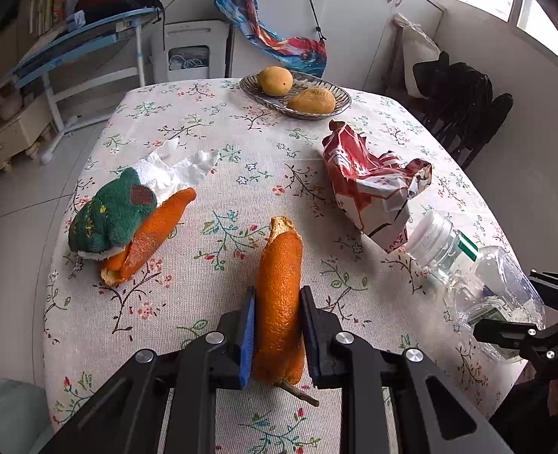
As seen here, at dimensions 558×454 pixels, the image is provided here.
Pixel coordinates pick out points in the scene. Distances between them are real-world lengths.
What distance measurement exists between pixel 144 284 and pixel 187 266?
1.19 inches

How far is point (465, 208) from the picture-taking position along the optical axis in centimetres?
22.5

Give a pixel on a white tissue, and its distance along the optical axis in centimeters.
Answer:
(175, 166), 17.4 centimeters

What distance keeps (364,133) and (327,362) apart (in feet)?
0.907

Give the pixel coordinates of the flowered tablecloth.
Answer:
(239, 147)

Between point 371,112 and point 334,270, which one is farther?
point 371,112

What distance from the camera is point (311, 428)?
88 mm

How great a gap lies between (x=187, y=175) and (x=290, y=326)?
0.133m

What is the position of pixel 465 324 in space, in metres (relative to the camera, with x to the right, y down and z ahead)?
(0.156, 0.078, 0.134)

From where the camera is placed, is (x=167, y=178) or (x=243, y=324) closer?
(x=243, y=324)

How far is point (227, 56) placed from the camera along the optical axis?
89.8 cm

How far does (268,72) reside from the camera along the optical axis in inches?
10.63

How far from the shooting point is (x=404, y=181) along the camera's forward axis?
13.5 centimetres

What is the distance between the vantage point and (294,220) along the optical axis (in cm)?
16.8

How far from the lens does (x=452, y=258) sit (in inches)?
4.97

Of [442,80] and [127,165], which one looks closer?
[127,165]

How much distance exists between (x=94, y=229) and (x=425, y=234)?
19.7 centimetres

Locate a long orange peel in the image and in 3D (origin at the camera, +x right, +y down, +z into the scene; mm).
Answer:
(281,261), at (1, 17, 114)

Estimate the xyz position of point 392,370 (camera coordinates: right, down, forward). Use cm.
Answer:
(4.1, 5.0, 6.4)

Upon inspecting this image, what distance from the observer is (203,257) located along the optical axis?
0.457 feet

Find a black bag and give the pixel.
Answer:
[459,91]

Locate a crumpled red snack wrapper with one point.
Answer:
(368, 182)

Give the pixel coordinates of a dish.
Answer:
(338,102)
